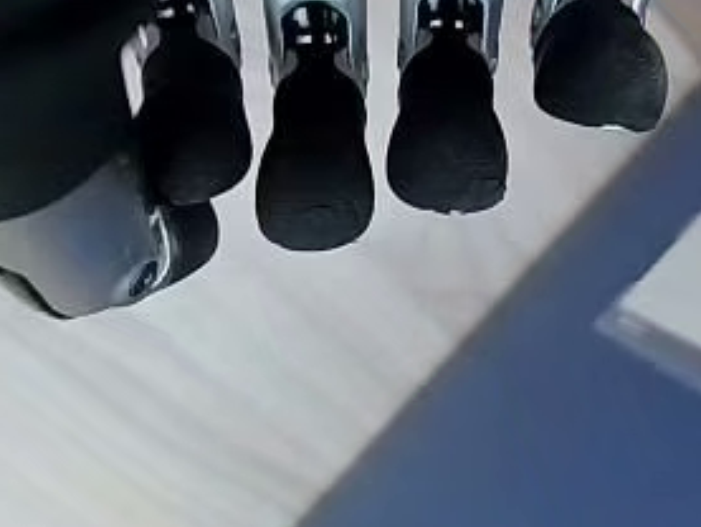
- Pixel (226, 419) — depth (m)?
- 0.350m.
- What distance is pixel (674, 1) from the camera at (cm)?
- 35.0cm.
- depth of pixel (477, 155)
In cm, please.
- 11.5cm.
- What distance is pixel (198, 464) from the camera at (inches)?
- 13.9in.
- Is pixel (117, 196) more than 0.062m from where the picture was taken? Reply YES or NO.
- YES.
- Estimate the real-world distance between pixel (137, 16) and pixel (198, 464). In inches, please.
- 12.2in.
